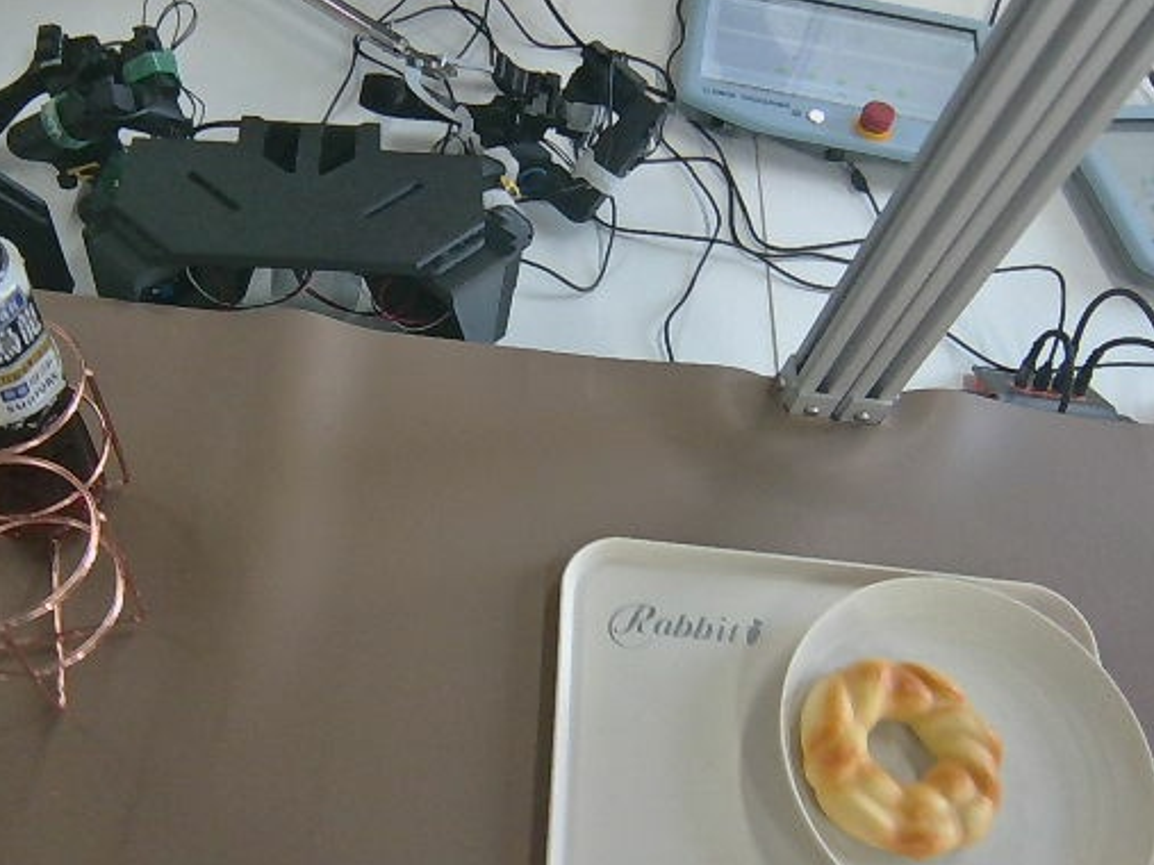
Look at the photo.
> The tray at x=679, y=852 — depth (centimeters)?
52.9 cm.
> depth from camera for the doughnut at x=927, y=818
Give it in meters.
0.520 m.
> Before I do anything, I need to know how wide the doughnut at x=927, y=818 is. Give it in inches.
3.9 in.
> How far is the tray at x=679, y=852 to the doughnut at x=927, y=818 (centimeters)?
12.2 cm.
